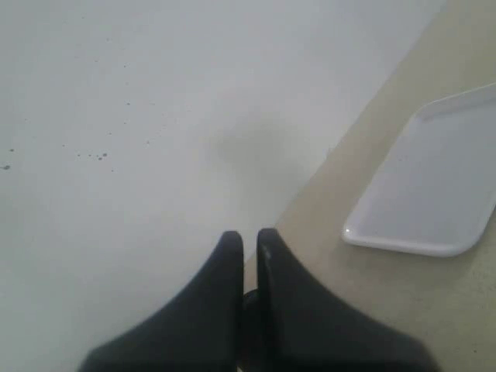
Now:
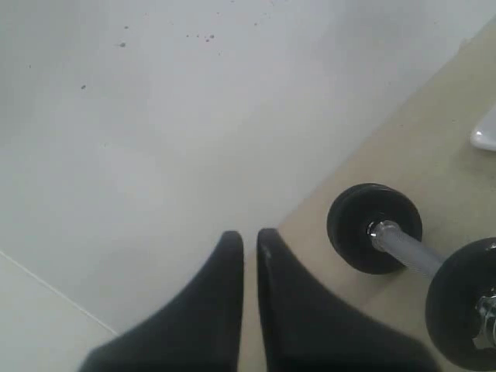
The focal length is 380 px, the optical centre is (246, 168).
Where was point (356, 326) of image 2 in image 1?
on the gripper
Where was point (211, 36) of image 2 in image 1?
[104, 155]
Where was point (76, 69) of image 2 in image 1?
out of view
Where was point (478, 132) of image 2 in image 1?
[347, 230]
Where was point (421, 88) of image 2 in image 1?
[302, 191]
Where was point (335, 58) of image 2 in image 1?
[224, 169]
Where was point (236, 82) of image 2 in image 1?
[131, 196]
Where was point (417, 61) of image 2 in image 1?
[294, 169]
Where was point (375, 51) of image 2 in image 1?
[258, 162]
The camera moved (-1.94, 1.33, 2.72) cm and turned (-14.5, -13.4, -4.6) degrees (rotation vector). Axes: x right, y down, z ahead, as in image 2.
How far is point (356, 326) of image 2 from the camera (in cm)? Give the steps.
In image 1: it moves with the camera, so can't triangulate
Depth ≈ 6.8 cm
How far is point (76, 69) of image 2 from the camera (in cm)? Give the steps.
In image 1: out of view, so can't triangulate
Depth ≈ 59.2 cm
